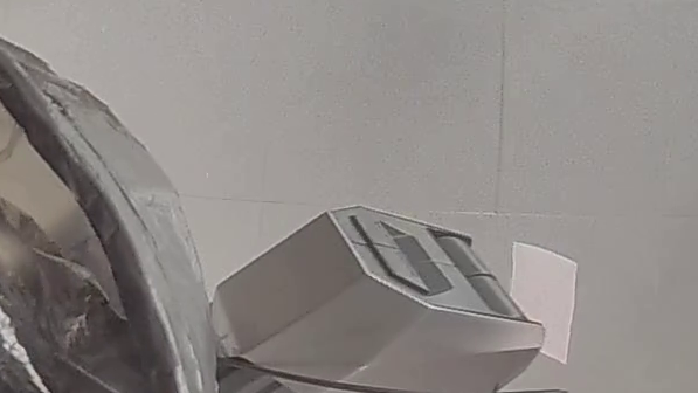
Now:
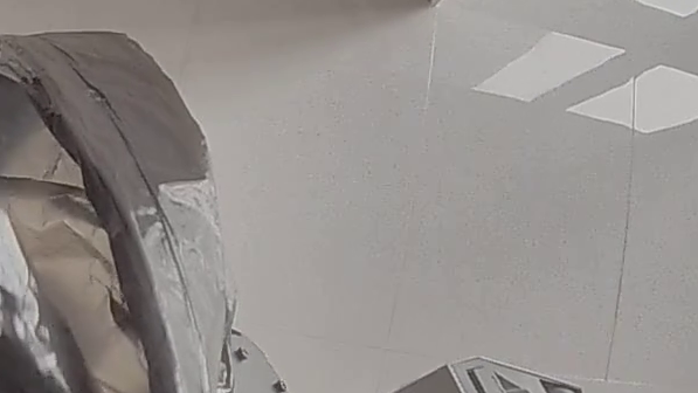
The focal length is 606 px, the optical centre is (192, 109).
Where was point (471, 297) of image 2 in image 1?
[346, 140]
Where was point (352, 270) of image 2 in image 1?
[216, 124]
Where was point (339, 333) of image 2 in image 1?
[211, 191]
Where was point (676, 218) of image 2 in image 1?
[556, 46]
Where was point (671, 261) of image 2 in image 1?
[554, 90]
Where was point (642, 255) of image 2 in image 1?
[523, 85]
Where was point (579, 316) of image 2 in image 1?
[462, 151]
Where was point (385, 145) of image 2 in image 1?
out of view
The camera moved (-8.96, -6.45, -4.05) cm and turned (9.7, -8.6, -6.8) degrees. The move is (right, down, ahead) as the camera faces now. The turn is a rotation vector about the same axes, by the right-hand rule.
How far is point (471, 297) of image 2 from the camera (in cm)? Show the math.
In image 1: (346, 140)
Lens distortion: too large to triangulate
Depth ~ 86.5 cm
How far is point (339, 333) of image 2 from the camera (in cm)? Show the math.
In image 1: (211, 191)
Lens distortion: too large to triangulate
Depth ~ 86.2 cm
